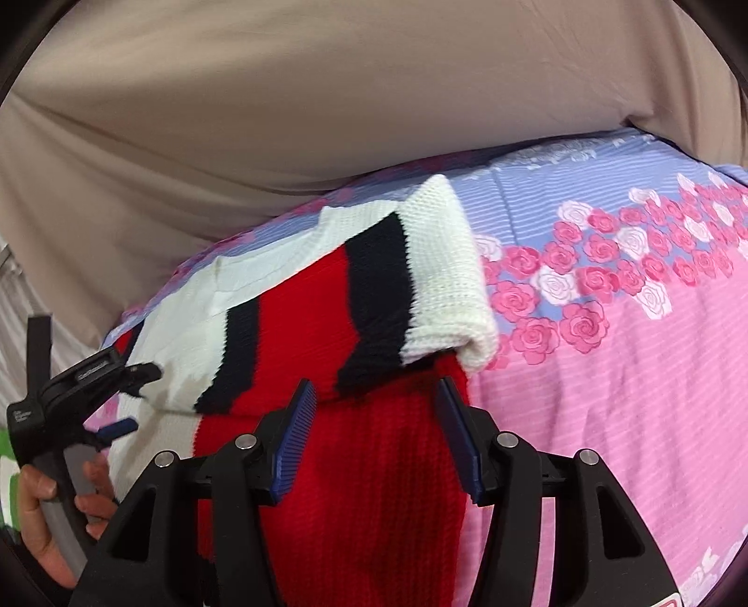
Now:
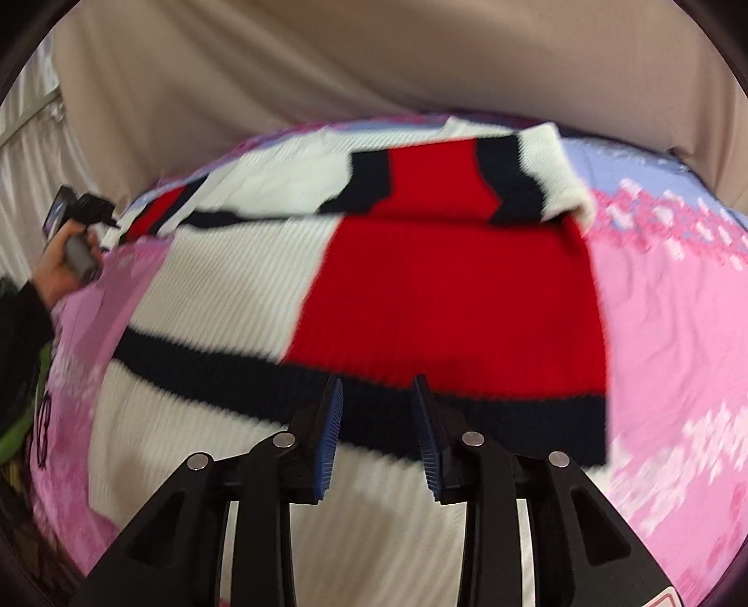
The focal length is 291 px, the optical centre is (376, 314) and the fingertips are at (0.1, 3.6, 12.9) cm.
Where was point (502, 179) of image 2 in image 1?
[375, 305]
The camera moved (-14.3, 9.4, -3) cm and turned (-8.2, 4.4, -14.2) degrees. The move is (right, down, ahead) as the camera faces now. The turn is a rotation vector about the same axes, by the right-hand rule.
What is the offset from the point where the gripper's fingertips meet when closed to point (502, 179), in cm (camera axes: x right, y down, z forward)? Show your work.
In image 1: (375, 305)
Lens distortion: too large to triangulate
Depth by eye ≈ 24.5 cm
Right of the camera ≈ 12.5 cm
Down from the camera ≈ -13.3 cm
From the fingertips = (right, down, depth) − fingertips = (12.5, -13.3, 24.5) − (0.1, 3.6, 12.9) = (12.4, -16.9, 11.6) cm
Between the fingers? no
